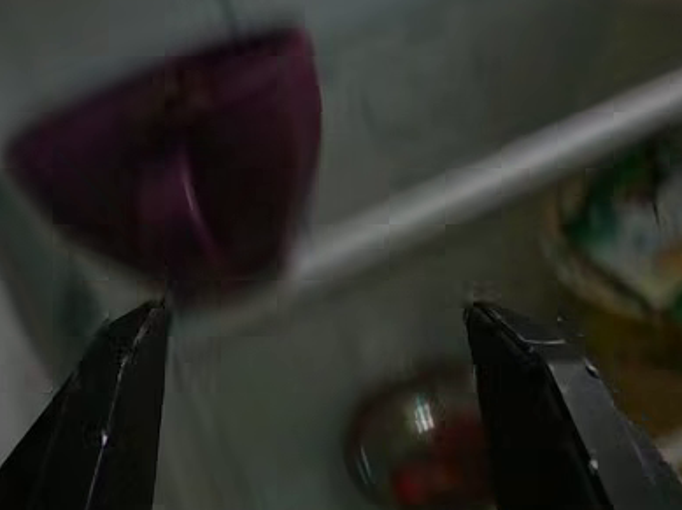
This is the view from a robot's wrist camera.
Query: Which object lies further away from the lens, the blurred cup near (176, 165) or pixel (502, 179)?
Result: pixel (502, 179)
